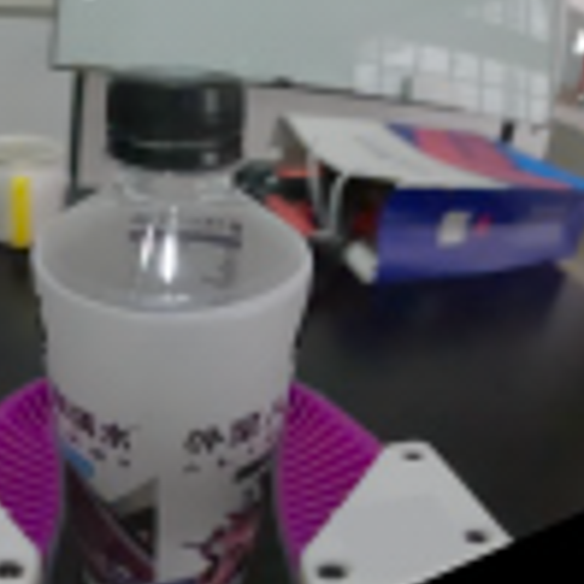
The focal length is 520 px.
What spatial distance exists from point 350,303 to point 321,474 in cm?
36.4

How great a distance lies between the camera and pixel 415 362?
406 millimetres

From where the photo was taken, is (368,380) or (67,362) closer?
(67,362)

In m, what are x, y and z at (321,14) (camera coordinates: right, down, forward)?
(0.076, -0.506, 0.867)

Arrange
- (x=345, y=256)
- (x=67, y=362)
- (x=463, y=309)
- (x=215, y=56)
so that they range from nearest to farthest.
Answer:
(x=67, y=362), (x=463, y=309), (x=345, y=256), (x=215, y=56)

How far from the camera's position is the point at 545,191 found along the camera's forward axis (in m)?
0.592

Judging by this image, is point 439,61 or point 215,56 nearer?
point 215,56

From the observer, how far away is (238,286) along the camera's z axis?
3.80 inches

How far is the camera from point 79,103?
2.932 ft

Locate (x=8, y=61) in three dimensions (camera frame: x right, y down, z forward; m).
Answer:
(-0.690, -0.557, 1.043)

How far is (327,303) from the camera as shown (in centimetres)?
46.6

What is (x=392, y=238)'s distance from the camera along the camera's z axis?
20.19 inches

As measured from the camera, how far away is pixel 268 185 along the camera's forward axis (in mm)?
555

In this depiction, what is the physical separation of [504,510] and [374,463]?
0.223 metres

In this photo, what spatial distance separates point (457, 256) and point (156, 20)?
618 millimetres

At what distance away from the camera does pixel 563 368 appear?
1.410 feet

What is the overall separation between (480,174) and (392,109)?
1038mm

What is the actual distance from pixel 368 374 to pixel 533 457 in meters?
0.148

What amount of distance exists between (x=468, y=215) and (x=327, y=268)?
17.6cm

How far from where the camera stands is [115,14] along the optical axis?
2.398 ft

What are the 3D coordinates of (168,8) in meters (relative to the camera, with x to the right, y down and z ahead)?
(-0.196, -0.476, 0.761)

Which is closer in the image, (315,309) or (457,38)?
(315,309)

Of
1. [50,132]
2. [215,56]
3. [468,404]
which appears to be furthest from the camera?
[50,132]
